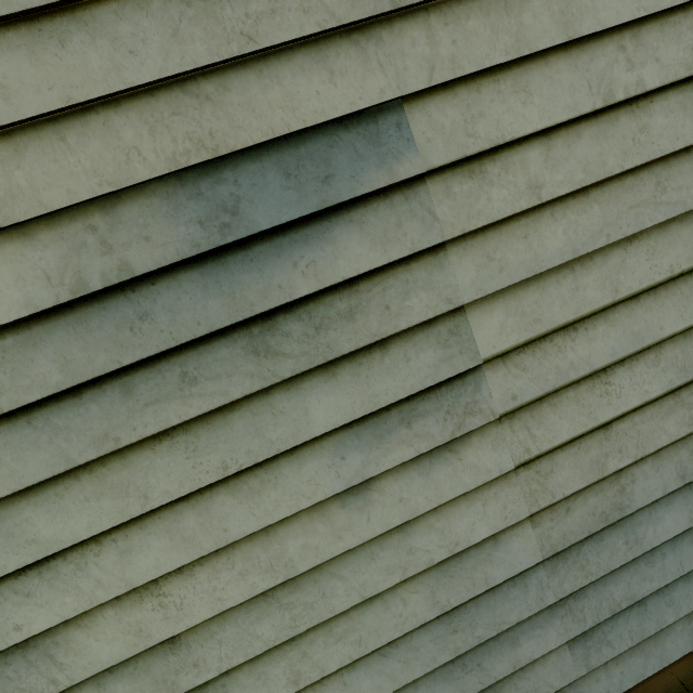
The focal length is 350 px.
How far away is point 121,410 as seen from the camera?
3.83 feet

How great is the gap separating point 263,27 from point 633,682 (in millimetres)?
3357

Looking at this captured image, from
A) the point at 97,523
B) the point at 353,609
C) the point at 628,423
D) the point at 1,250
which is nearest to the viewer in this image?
the point at 1,250

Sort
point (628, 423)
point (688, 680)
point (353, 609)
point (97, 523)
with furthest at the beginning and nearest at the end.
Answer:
point (688, 680) → point (628, 423) → point (353, 609) → point (97, 523)

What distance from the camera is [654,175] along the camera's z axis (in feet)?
4.65

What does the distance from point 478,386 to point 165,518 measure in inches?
50.5

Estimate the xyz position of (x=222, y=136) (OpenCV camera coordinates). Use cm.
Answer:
(-39, -66, 110)

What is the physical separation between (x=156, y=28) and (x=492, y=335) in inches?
58.9

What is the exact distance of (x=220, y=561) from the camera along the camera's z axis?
4.31 ft

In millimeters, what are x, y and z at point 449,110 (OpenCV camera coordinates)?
(366, -833, 1226)

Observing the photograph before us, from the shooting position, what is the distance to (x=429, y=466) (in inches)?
55.9

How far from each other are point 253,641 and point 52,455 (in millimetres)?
1039

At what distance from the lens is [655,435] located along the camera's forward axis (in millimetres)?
1607

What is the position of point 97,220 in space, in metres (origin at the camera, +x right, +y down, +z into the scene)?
(-0.77, -0.39, 1.08)

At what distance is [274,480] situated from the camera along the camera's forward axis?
130 centimetres

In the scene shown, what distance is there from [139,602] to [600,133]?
2490 mm

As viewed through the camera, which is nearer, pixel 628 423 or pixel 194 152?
pixel 194 152

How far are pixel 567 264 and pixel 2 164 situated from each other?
1953mm

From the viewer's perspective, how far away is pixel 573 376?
147 cm

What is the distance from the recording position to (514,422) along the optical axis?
4.81 ft

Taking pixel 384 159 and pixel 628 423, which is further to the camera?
pixel 628 423

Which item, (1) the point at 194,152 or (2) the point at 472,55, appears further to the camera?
(2) the point at 472,55

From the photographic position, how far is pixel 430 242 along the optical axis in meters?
1.27
